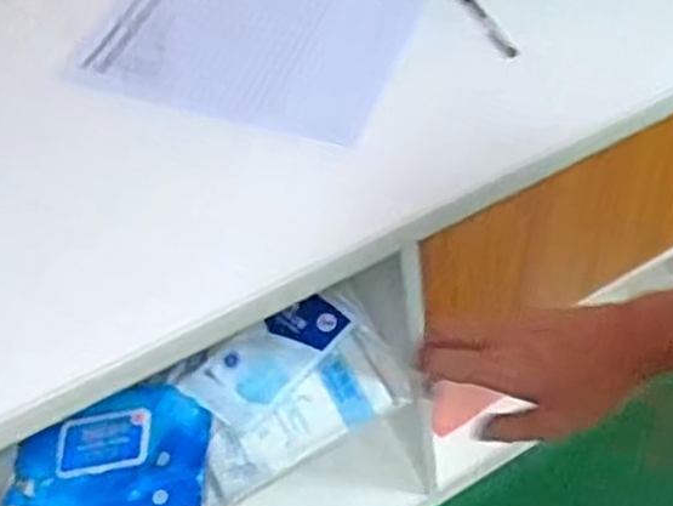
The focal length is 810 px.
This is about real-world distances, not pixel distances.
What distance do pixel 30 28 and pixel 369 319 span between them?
50.1cm

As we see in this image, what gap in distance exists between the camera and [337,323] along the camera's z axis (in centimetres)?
102.6

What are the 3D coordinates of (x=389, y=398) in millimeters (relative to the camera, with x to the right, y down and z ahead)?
(67, 173, 995)

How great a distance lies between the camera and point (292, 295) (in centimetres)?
67.3

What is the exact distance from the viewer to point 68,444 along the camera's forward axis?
0.97m

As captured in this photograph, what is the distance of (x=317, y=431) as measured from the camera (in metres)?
0.98

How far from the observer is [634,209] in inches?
47.36

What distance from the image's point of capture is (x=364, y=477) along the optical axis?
1404 millimetres

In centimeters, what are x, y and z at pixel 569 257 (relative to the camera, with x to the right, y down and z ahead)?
(37.0, 0.9, 126.0)

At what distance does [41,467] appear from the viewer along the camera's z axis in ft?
3.17

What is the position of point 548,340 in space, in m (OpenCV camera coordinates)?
(0.133, 0.055, 0.502)

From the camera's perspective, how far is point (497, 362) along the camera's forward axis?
0.51 meters

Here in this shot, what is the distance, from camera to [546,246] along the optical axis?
125.2 cm
